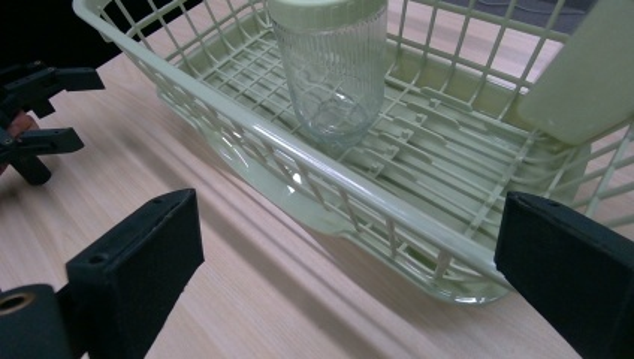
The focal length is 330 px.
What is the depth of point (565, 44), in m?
0.190
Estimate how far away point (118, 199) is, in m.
0.345
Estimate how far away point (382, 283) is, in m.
0.261
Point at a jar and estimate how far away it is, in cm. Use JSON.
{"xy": [332, 68], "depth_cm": 21.4}
